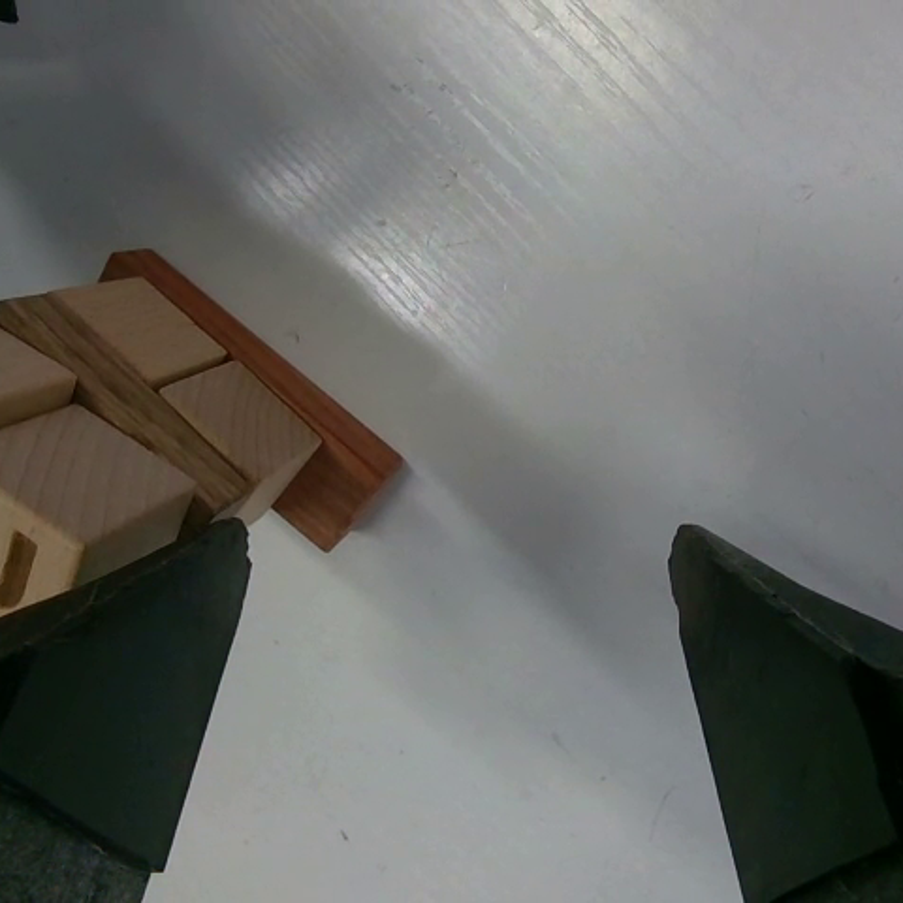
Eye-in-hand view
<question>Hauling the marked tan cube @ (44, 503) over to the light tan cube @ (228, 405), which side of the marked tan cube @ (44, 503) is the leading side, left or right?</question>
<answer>Right</answer>
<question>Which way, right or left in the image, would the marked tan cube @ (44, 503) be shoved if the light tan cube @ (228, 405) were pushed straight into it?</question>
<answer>Left</answer>
